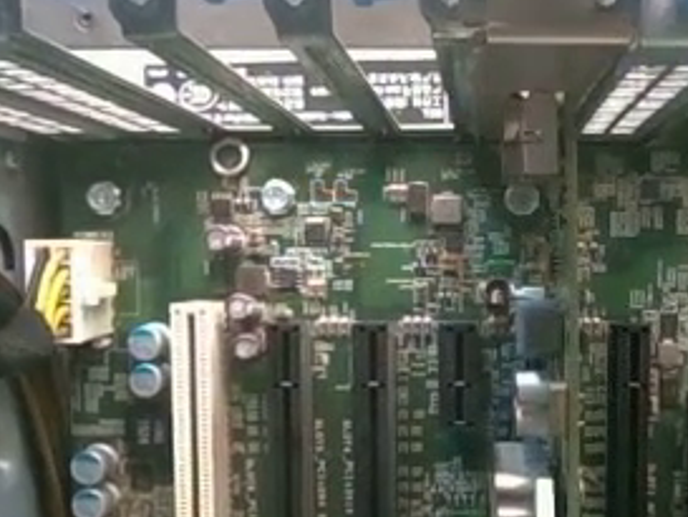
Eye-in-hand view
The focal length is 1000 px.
Where along the depth axis is the point at 278,313, counting from the camera? Answer in a sentence.
From where the picture was taken, the point at 278,313 is about 0.246 metres away.

Please identify which of the point at 117,71 and the point at 422,296 is nearest the camera. Answer in a sentence.
Of the point at 117,71 and the point at 422,296, the lower depth value goes to the point at 117,71.

I need to know: is the point at 233,258 over 0.2 metres from the camera? Answer yes or no.
yes

Give me the depth of the point at 485,334. Answer in a sentence.
The photo places the point at 485,334 at a depth of 0.239 metres.

What depth does the camera see the point at 485,487 at? Tell me briefly.
The point at 485,487 is at a depth of 0.239 metres.

depth from camera for the point at 112,341
Answer in a sentence.
The range from the camera to the point at 112,341 is 0.252 metres.

Estimate how far the point at 233,258 lies from the point at 117,71 in the physical scene. Answer in a sentence.
The vector from the point at 117,71 to the point at 233,258 has a length of 0.079 metres.

